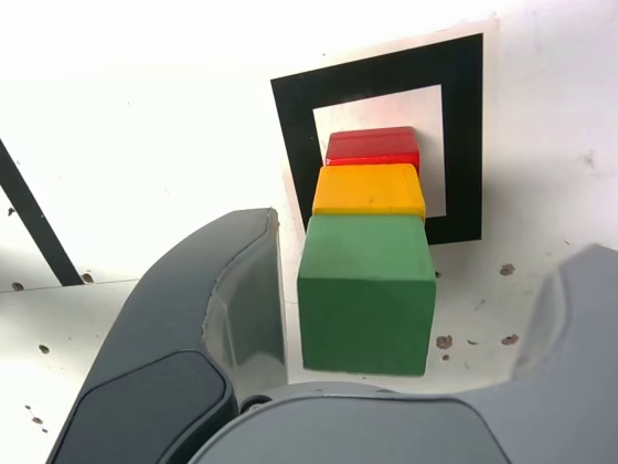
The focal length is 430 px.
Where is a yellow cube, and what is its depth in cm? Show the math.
Location: (350, 190)
Edges: (317, 187), (422, 192)
Apparent span = sqrt((422 - 317)^2 + (192 - 187)^2) = 105 px
Actual span: about 4.0 cm
Distance = focal length * actual span / apparent span = 430 * 4.0 / 105 = 16.4 cm
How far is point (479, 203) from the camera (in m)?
0.23
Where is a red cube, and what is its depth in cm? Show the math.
Location: (375, 146)
Edges: (329, 143), (417, 149)
Apparent span = sqrt((417 - 329)^2 + (149 - 143)^2) = 88 px
Actual span: about 4.2 cm
Distance = focal length * actual span / apparent span = 430 * 4.2 / 88 = 20.5 cm
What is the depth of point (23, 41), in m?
0.22
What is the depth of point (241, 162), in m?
0.24
